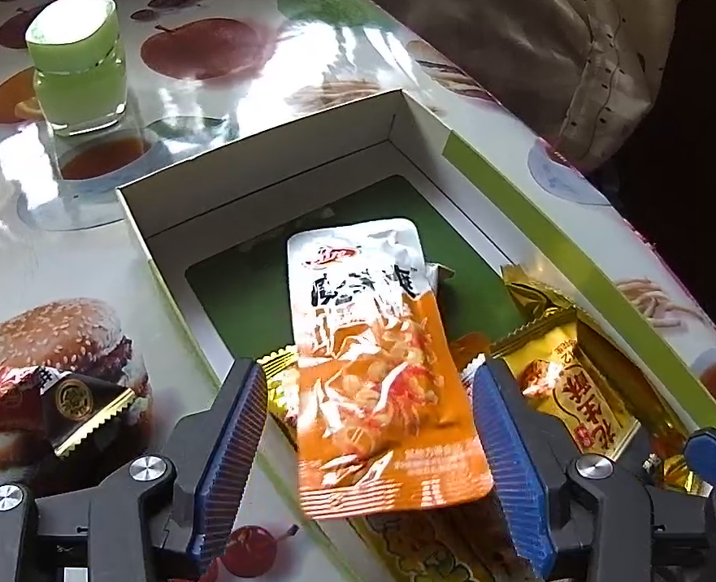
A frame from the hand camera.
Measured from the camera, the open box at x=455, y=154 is 23 cm away.
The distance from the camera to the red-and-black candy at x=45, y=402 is 14 cm.
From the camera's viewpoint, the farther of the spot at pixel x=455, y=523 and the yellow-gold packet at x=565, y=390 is the yellow-gold packet at x=565, y=390.
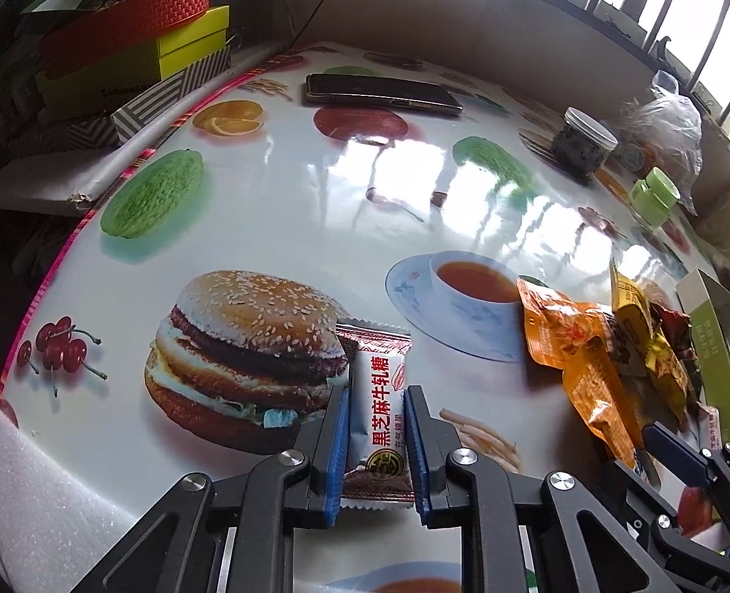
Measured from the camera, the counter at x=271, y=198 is 18 cm away.
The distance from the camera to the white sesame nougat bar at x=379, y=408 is 11 cm.
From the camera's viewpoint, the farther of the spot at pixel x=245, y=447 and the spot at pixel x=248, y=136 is the spot at pixel x=248, y=136.
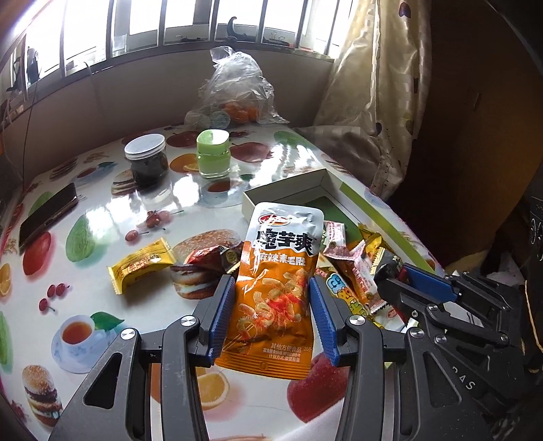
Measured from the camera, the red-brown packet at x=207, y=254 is 20 cm away.
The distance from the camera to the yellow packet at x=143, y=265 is 18 cm.
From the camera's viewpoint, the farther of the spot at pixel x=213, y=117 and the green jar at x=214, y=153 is the spot at pixel x=213, y=117.
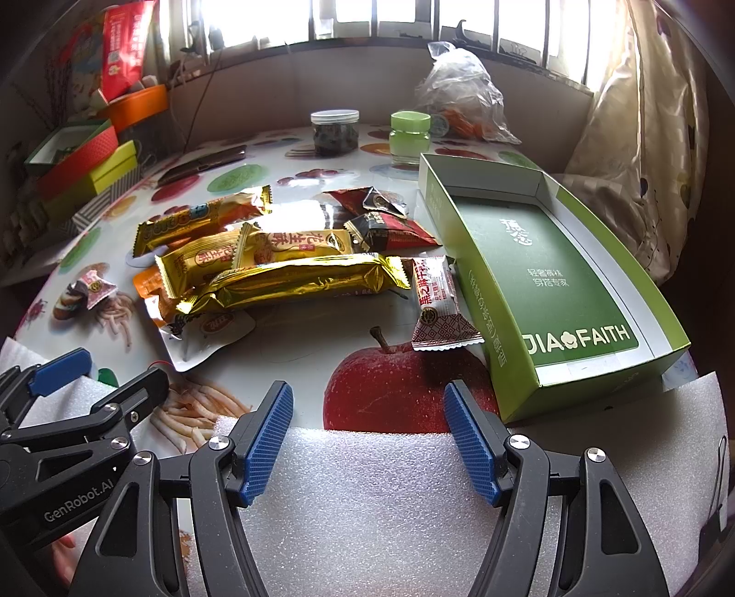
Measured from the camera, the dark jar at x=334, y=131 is 34 cm away.
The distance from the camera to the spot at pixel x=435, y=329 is 14 cm.
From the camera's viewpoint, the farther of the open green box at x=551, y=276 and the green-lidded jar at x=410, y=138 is the green-lidded jar.
